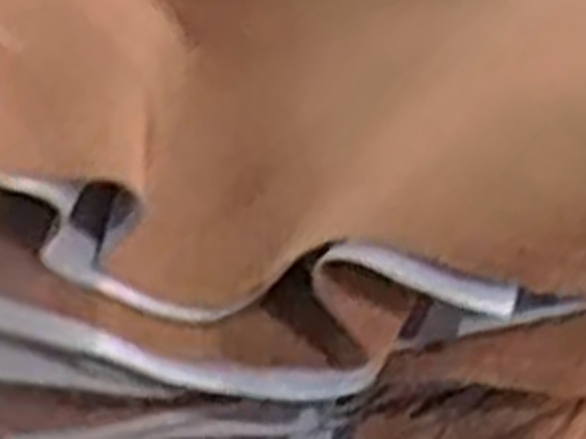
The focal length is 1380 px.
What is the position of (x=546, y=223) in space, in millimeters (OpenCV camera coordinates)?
(93, 1, 510)

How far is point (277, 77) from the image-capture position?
0.606 m

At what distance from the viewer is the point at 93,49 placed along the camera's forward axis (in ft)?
1.810

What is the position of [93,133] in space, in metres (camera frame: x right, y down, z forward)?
(-0.074, -0.032, 0.511)

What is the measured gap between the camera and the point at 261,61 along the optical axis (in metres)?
0.611

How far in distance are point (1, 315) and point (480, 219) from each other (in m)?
0.180

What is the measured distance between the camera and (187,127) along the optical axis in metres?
0.587

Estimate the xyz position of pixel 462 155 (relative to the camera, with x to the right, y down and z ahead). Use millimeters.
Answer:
(63, -24, 514)

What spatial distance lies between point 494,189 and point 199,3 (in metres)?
0.192

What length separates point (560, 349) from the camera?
547mm

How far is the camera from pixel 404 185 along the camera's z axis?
51.5 cm

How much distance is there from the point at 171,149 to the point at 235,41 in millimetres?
72

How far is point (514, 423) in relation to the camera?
564 mm

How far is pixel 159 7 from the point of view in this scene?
61.5cm

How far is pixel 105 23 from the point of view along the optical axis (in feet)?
1.883
